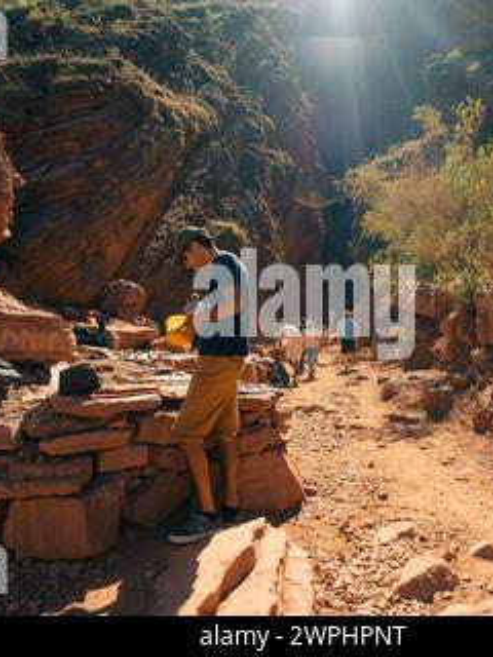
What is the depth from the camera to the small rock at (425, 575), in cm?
357.4
